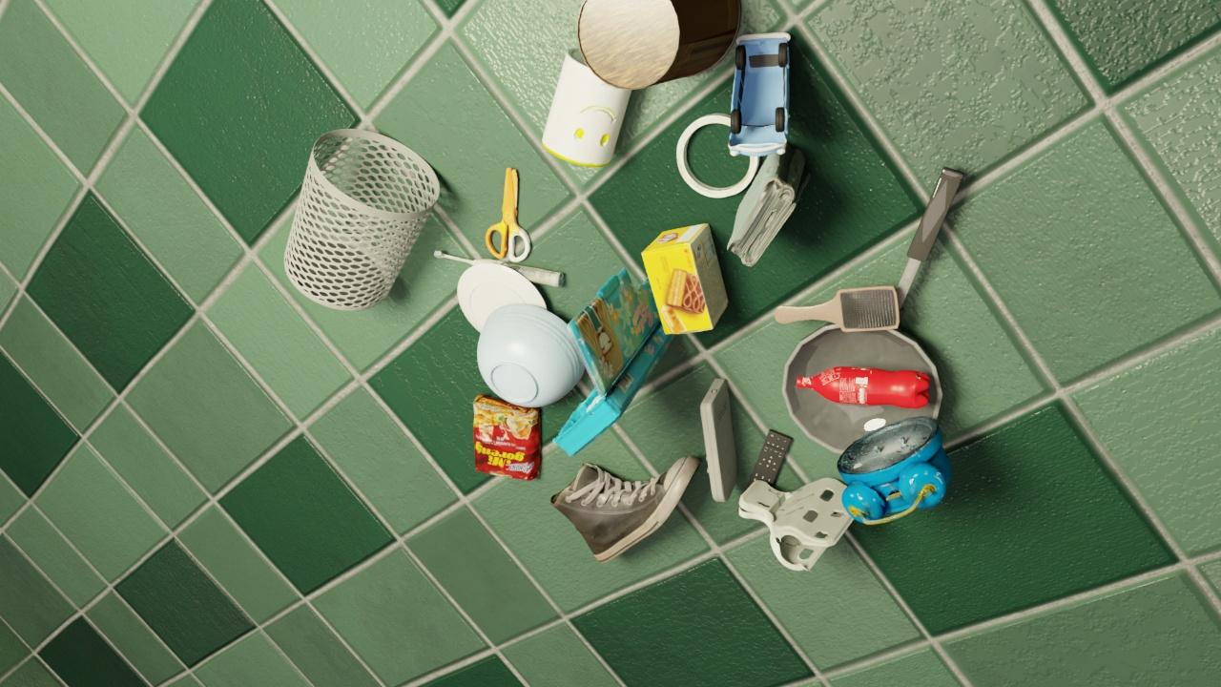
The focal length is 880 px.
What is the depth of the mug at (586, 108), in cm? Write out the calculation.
Opposite edges: (579, 50), (550, 152)
Physical size parallel to the image plane: about 11.8 cm
Size in the image = sqrt((579 - 550)^2 + (152 - 50)^2) = 106 px
Distance from the camera = focal length * physical size / size in the image = 880 * 11.8 / 106 = 98.0 cm
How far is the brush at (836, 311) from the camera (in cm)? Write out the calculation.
Opposite edges: (774, 313), (900, 307)
Physical size parallel to the image plane: about 13.9 cm
Size in the image = sqrt((900 - 774)^2 + (313 - 307)^2) = 126 px
Distance from the camera = focal length * physical size / size in the image = 880 * 13.9 / 126 = 97.1 cm
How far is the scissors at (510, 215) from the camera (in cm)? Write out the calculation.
Opposite edges: (505, 169), (522, 261)
Physical size parallel to the image plane: about 11.8 cm
Size in the image = sqrt((522 - 505)^2 + (261 - 169)^2) = 94 px
Distance from the camera = focal length * physical size / size in the image = 880 * 11.8 / 94 = 110.5 cm
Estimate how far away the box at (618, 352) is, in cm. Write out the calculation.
Opposite edges: (652, 296), (553, 441)
Physical size parallel to the image plane: about 20.3 cm
Size in the image = sqrt((652 - 553)^2 + (441 - 296)^2) = 176 px
Distance from the camera = focal length * physical size / size in the image = 880 * 20.3 / 176 = 101.5 cm
